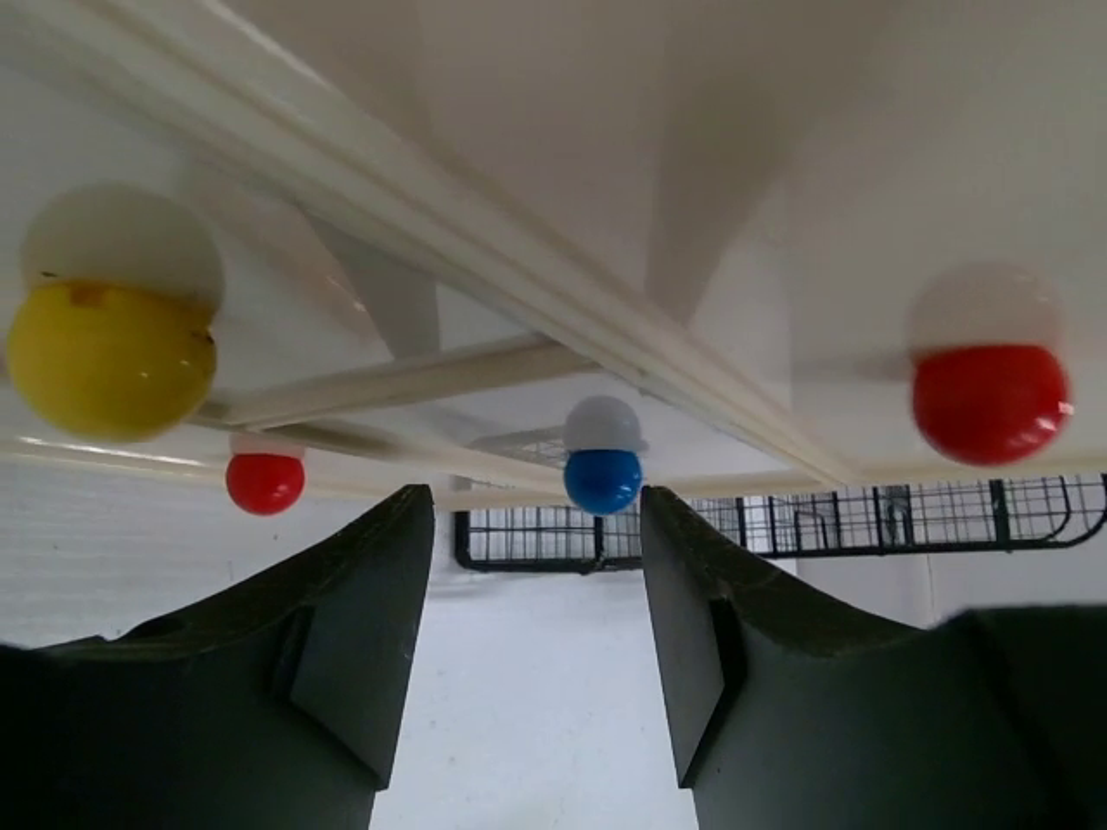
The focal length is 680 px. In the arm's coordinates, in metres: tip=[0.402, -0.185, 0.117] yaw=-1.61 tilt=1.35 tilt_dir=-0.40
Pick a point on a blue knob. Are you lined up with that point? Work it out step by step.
Blue knob: pixel (602, 478)
Going straight down, the gripper lands at: (229, 529)
Error right in the image ≈ 0.015 m
Error up in the image ≈ 0.006 m
Image right, in the arm's axes = (cos(yaw), sin(yaw)) = (cos(-1.61), sin(-1.61)) = (-0.039, -0.999)
Image up, in the arm's axes = (-sin(yaw), cos(yaw)) = (0.999, -0.039)
Move = error right × image right + error up × image up = 0.015 × (-0.039, -0.999) + 0.006 × (0.999, -0.039) = (0.005, -0.015) m
Target = tip + move = (0.402, -0.185) + (0.005, -0.015) = (0.407, -0.200) m
Distance to move = √(0.005² + (-0.015)²) = 0.016 m
Lined up (within 0.02 m)? 0.016 < 0.02, so yes
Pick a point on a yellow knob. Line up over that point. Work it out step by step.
Yellow knob: pixel (111, 355)
Going straight down, the gripper lands at: (229, 529)
Error right in the image ≈ -0.093 m
Error up in the image ≈ 0.001 m
Image right, in the arm's axes = (cos(yaw), sin(yaw)) = (cos(-1.61), sin(-1.61)) = (-0.039, -0.999)
Image up, in the arm's axes = (-sin(yaw), cos(yaw)) = (0.999, -0.039)
Move = error right × image right + error up × image up = -0.093 × (-0.039, -0.999) + 0.001 × (0.999, -0.039) = (0.005, 0.093) m
Target = tip + move = (0.402, -0.185) + (0.005, 0.093) = (0.407, -0.092) m
Distance to move = √(0.005² + 0.093²) = 0.093 m
Already lined up (within 0.02 m)? 0.093 ≥ 0.02, so no
